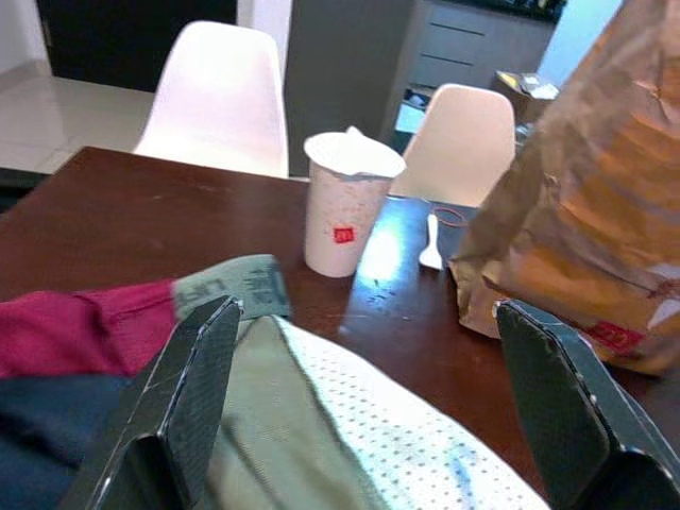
Input: distance the spot at (551,304) and the spot at (606,188)
A: 6cm B: 18cm C: 10cm
Output: C: 10cm
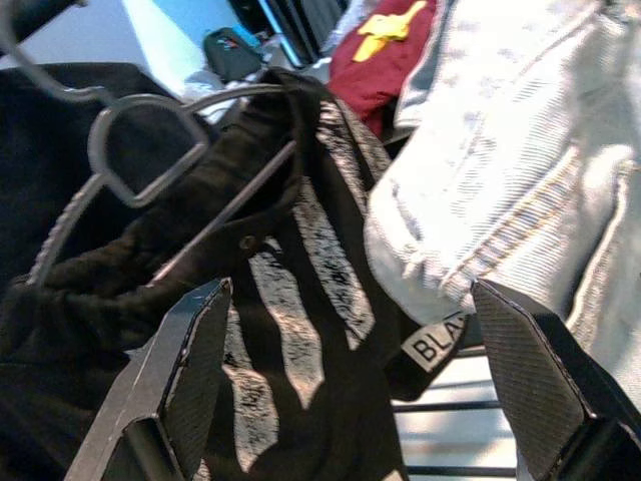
Input: distance the spot at (100,456) and the spot at (265,277)
A: 27cm B: 40cm
Output: A: 27cm
